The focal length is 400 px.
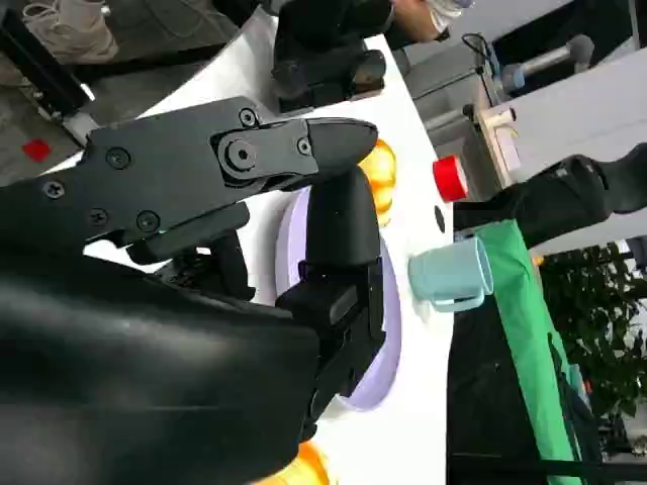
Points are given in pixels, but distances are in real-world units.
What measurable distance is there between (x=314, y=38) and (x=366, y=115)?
0.258 metres

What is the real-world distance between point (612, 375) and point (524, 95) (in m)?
2.920

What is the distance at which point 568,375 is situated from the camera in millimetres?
1272

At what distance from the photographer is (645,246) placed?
147.93 inches

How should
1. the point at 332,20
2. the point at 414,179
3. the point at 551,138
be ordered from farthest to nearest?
the point at 551,138, the point at 414,179, the point at 332,20

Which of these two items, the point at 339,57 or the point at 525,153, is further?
the point at 525,153

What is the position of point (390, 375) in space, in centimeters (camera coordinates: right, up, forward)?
(6.0, -11.7, 35.6)

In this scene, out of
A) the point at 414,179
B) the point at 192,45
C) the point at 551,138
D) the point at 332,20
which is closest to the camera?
the point at 332,20

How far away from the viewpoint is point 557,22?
76.01 inches

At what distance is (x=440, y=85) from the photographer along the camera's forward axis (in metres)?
1.988

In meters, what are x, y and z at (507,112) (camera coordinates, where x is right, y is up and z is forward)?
(0.838, 0.611, 1.793)

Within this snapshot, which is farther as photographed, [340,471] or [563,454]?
[563,454]

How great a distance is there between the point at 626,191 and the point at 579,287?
276.5cm

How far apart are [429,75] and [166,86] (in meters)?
1.440

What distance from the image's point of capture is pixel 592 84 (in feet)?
5.403

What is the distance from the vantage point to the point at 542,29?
6.459 ft

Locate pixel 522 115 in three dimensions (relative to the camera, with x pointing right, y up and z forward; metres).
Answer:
(0.911, 0.602, 1.808)

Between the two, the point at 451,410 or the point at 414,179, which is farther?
the point at 451,410

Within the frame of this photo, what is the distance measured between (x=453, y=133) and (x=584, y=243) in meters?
0.993

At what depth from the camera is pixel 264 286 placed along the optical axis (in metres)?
0.286

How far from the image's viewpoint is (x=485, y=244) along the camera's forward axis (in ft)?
3.686

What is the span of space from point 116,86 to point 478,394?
1.176 m

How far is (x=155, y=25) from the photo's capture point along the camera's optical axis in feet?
3.955
